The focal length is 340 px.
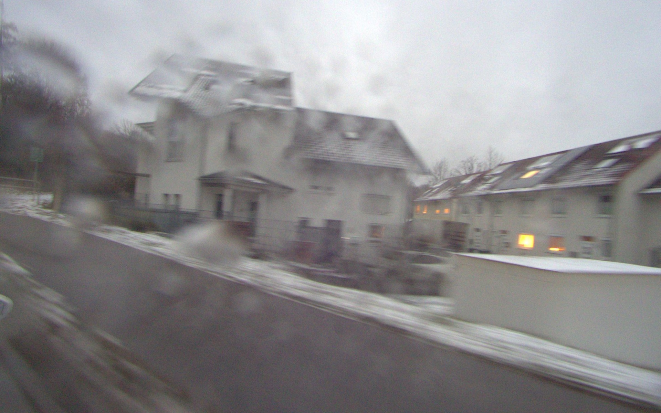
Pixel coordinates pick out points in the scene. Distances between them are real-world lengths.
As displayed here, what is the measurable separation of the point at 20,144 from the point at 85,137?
15.7m

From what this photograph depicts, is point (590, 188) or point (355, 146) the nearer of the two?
point (355, 146)

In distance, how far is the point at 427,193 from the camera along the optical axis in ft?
181

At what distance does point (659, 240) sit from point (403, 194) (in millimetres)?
15717

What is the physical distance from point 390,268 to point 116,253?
5.95 m

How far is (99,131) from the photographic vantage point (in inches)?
1750

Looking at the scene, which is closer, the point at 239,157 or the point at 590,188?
the point at 239,157

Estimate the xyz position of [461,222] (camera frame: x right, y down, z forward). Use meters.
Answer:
(11.91, 0.63, 31.31)

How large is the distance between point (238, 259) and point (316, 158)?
11.0m

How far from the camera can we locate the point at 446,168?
70.9 metres

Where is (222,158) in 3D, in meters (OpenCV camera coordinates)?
(-5.55, -2.79, 17.29)

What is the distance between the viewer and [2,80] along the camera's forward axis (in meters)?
27.1

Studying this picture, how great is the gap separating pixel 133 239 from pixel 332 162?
1072cm

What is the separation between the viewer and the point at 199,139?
1677 centimetres

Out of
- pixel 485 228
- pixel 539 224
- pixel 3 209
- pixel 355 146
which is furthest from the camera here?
pixel 485 228

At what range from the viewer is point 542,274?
708 centimetres

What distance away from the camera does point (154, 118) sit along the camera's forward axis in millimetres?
18873

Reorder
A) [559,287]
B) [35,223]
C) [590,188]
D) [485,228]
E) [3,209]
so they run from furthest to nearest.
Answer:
[485,228]
[590,188]
[3,209]
[35,223]
[559,287]

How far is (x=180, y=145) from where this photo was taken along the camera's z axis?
18.0m

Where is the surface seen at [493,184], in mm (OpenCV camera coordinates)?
(16108, -2952, 33931)

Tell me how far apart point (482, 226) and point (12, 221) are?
1347 inches

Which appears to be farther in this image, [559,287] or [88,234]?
[88,234]

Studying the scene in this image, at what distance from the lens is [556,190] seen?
24.7m
